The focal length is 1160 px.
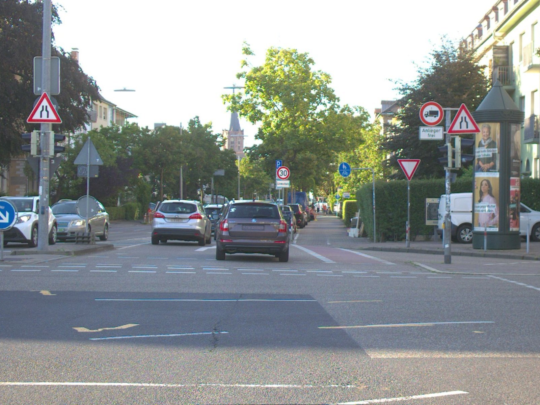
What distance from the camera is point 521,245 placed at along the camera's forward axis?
36473 mm

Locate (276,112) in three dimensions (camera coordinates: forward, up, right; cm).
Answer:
(7073, 545, 38)

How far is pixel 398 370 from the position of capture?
9299mm

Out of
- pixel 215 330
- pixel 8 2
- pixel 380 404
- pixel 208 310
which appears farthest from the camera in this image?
pixel 8 2

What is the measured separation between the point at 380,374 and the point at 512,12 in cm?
5765

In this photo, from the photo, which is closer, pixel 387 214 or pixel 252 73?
pixel 387 214

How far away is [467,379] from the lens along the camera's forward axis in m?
8.84

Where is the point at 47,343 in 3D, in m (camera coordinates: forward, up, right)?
(10.92, -1.31, -2.10)

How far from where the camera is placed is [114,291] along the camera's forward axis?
55.3 feet

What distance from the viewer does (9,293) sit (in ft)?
53.4

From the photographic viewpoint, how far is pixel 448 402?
7944 millimetres

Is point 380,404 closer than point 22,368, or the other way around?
point 380,404

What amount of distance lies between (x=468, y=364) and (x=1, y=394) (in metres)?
3.85

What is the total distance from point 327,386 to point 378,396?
1.89 ft

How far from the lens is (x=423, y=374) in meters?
9.06

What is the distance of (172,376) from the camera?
29.6 ft

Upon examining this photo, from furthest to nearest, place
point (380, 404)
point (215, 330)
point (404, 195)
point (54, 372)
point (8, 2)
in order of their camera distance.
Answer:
point (8, 2) > point (404, 195) > point (215, 330) > point (54, 372) > point (380, 404)

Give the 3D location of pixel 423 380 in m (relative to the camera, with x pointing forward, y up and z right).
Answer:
(8.87, -1.36, 1.17)

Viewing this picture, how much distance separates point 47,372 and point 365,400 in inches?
105

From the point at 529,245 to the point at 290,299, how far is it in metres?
22.2

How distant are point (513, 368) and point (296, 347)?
82.7 inches

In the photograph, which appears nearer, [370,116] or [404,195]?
[404,195]

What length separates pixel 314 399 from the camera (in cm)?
808
